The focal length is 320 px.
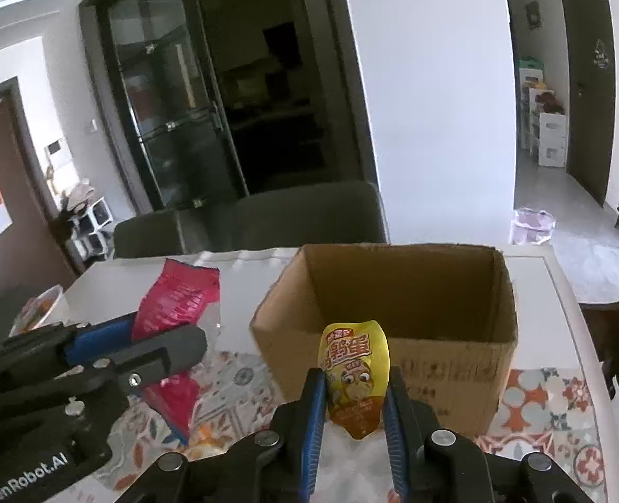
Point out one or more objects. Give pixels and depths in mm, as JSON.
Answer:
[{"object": "table", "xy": [548, 401], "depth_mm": 267}, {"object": "yellow packet", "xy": [355, 375], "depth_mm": 103}]

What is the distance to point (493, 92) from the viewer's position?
982 millimetres

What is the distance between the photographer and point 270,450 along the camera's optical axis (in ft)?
0.22

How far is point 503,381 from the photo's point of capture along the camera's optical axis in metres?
0.21

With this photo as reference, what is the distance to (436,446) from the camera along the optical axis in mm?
63

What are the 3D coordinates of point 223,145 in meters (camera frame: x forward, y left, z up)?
(1.609, 0.465, 0.563)

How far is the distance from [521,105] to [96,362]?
4.03 m

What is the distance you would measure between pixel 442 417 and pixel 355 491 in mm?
119

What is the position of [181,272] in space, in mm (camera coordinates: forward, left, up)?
(145, 61, -9)

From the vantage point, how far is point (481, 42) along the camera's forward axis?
2.928ft

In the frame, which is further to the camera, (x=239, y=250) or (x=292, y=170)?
(x=292, y=170)

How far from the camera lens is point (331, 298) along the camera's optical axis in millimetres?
421

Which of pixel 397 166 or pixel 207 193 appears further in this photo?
pixel 207 193

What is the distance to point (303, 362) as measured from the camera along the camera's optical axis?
282mm

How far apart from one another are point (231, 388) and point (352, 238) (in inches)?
15.49

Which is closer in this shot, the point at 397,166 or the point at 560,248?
the point at 397,166

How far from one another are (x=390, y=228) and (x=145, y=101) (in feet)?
5.25

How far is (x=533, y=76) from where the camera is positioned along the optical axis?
2645mm
